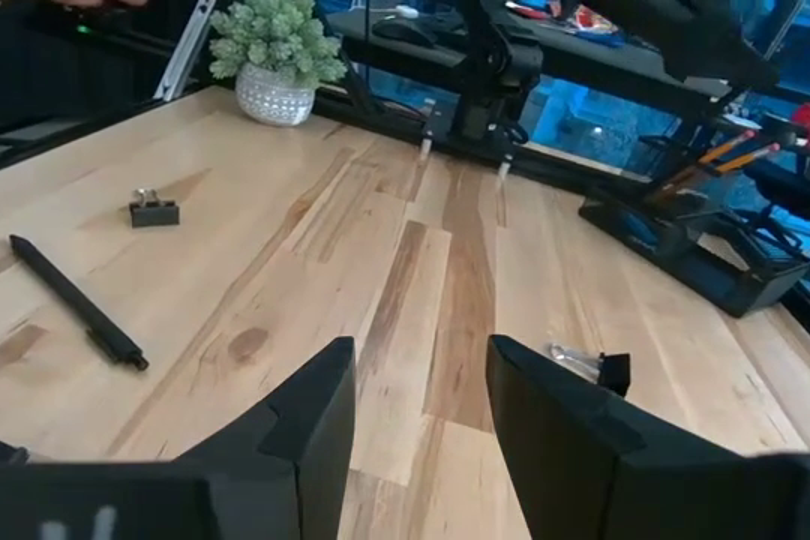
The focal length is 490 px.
In which direction and by how much should the end effector translate sideways to align with the black metal binder clip at <153, 212>? 7.0 in left
Euclidean distance, fingertips → the black pen at <107, 335>? 8.7 in
Tell me how far into the scene the black metal binder clip at <153, 212> sits, measured from the camera. 14.1 in
